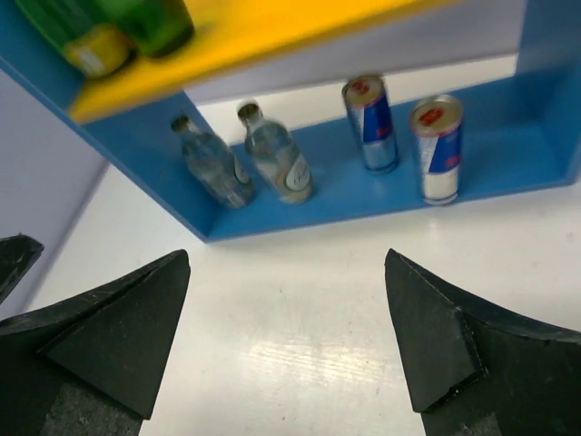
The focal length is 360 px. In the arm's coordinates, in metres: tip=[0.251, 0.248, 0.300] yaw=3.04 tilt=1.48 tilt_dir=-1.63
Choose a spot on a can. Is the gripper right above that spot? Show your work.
Can: at (437, 117)
Spot straight below the gripper: (396, 379)
Gap right in the picture ≈ 0.093 m
Gap up in the picture ≈ 0.216 m
Picture right, in the arm's axes = (cos(yaw), sin(yaw)) = (cos(3.04), sin(3.04)) = (-0.995, 0.101)
Picture up, in the arm's axes = (-sin(yaw), cos(yaw)) = (-0.101, -0.995)
Move = gap right × picture right + gap up × picture up = 0.093 × (-0.995, 0.101) + 0.216 × (-0.101, -0.995) = (-0.114, -0.206) m
Target = tip + move = (0.251, 0.248) + (-0.114, -0.206) = (0.137, 0.042) m
Length of the move = √((-0.114)² + (-0.206)²) = 0.235 m
Lined up (within 0.02 m)? 0.235 ≥ 0.02, so no
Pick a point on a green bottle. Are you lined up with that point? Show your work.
Green bottle: at (158, 26)
Spot straight below the gripper: (396, 379)
Gap right in the picture ≈ -0.129 m
Gap up in the picture ≈ 0.254 m
Picture right, in the arm's axes = (cos(yaw), sin(yaw)) = (cos(3.04), sin(3.04)) = (-0.995, 0.101)
Picture up, in the arm's axes = (-sin(yaw), cos(yaw)) = (-0.101, -0.995)
Move = gap right × picture right + gap up × picture up = -0.129 × (-0.995, 0.101) + 0.254 × (-0.101, -0.995) = (0.103, -0.266) m
Target = tip + move = (0.251, 0.248) + (0.103, -0.266) = (0.354, -0.018) m
Length of the move = √(0.103² + (-0.266)²) = 0.285 m
Lined up (within 0.02 m)? 0.285 ≥ 0.02, so no
